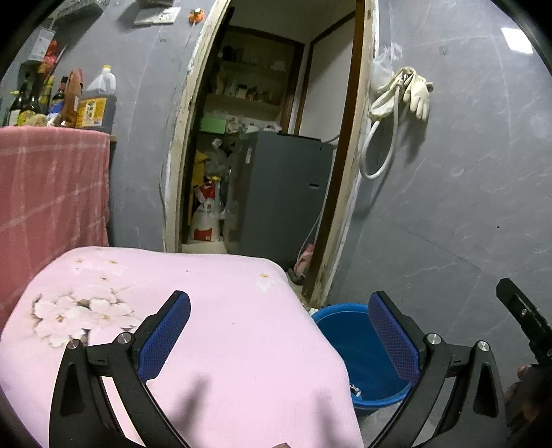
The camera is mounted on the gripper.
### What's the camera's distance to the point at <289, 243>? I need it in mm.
about 1324 mm

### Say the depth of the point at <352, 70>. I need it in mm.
about 784 mm

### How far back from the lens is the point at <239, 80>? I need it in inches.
about 63.3 in

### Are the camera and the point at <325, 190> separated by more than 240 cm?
no

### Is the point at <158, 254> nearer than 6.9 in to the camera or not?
no

